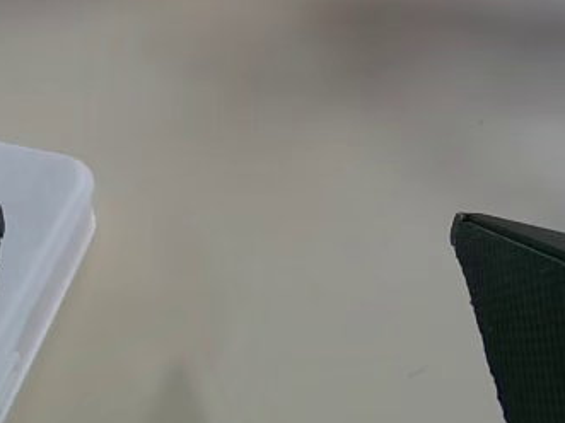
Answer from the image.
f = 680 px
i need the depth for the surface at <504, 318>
0.094 meters

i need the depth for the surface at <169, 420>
0.196 meters

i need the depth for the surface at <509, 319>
0.092 meters

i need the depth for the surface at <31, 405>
0.188 meters

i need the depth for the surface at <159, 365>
0.207 meters

